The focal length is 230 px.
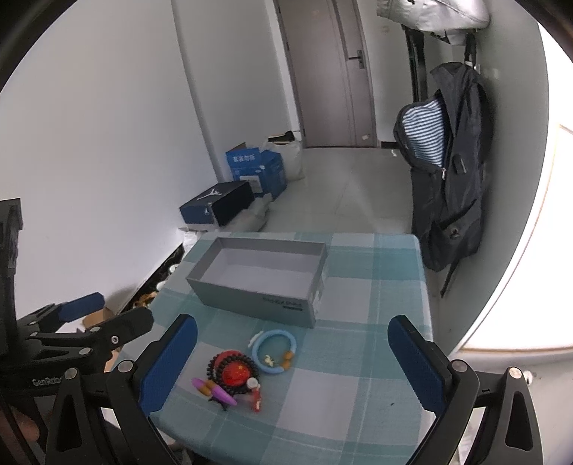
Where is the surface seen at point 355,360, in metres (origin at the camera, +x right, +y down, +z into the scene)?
(0.078, 0.143, 0.222)

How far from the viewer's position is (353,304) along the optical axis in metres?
0.29

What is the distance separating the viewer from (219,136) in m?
1.41

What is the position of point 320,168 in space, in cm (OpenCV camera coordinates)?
(28.9, -55.0, 189.9)

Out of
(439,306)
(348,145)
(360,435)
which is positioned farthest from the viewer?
(348,145)

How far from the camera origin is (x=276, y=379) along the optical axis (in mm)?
223

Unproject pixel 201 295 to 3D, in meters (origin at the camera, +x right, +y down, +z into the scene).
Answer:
(-0.127, 0.092, 0.317)

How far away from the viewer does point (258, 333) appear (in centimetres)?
26.9

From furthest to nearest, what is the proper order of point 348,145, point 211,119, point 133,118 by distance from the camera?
point 348,145, point 211,119, point 133,118

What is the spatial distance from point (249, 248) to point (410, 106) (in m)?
0.40

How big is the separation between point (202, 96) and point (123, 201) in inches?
32.36

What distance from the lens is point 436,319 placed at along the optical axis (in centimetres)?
59.6

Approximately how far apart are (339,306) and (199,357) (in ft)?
0.66

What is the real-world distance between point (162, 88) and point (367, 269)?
128.5cm

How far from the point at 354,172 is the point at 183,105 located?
1.31m

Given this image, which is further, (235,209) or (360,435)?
(235,209)

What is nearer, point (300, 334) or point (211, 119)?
point (300, 334)

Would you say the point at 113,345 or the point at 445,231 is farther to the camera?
the point at 445,231

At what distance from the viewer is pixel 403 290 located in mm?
282

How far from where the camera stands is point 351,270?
13.25 inches

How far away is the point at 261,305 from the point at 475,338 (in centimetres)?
50.8

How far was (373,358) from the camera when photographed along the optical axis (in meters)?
0.22

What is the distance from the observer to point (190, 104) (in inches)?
44.13
